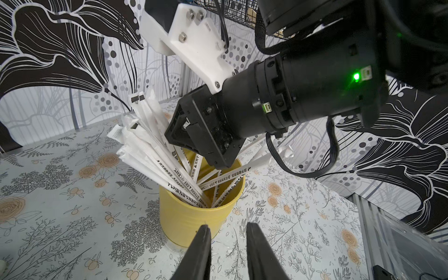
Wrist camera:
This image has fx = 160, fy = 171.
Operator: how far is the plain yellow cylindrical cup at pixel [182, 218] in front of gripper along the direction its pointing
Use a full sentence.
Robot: Looking down the gripper's axis, the fingertips are behind the plain yellow cylindrical cup at pixel [182, 218] by 66 millimeters.
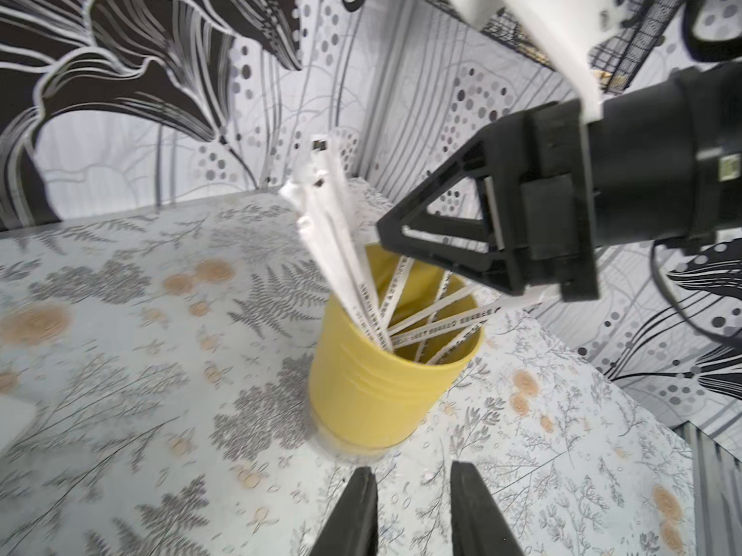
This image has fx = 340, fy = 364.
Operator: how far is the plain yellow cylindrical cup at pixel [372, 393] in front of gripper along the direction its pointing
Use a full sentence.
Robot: Looking down the gripper's axis, the fingertips are behind the plain yellow cylindrical cup at pixel [372, 393] by 107 millimeters.
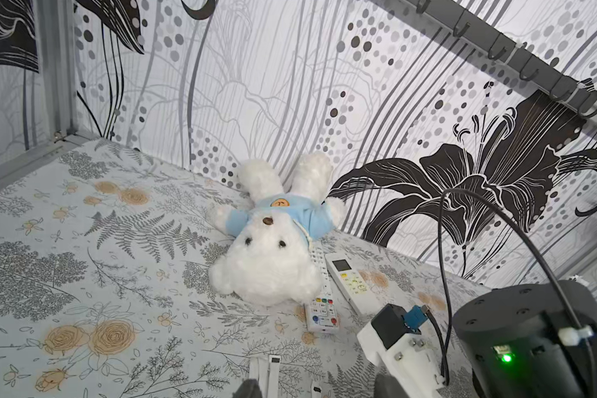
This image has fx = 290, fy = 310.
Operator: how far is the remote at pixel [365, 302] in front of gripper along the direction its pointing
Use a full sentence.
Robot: Looking down the gripper's axis, the fingertips are behind the remote at pixel [365, 302] by 316 millimeters.
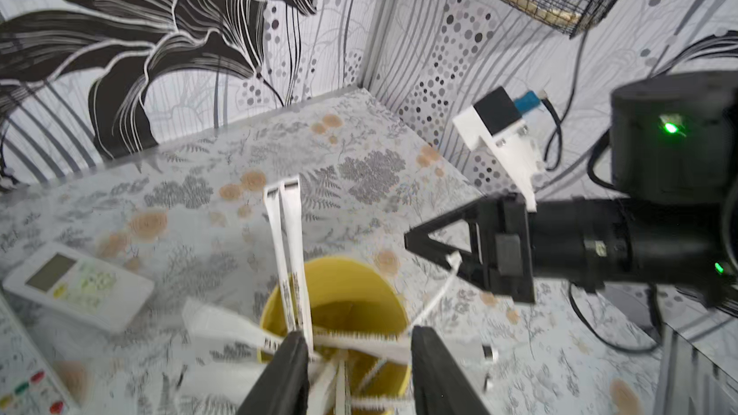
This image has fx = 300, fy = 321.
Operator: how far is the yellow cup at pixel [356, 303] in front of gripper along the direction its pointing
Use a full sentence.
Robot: Looking down the gripper's axis, the fingertips are behind the yellow cup at pixel [356, 303] by 143 millimeters.
